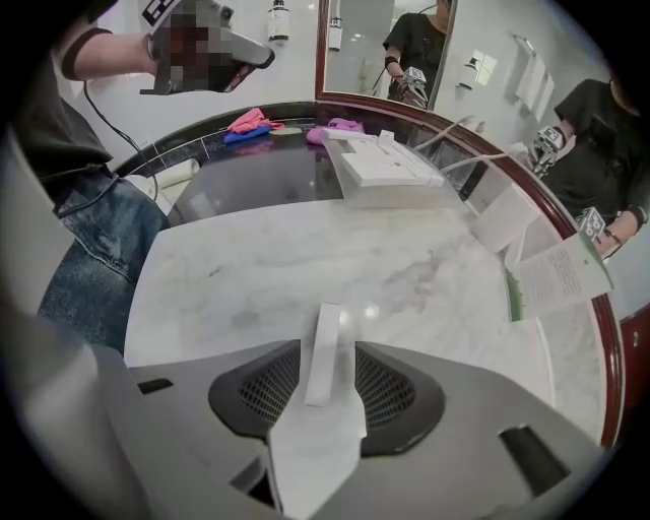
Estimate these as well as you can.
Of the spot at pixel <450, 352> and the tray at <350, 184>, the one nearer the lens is the spot at pixel <450, 352>.
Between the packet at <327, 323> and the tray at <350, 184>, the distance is 15.4 cm.
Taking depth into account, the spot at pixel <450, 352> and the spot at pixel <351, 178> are 21.9 cm apart.
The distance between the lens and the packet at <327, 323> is 11.4 cm.
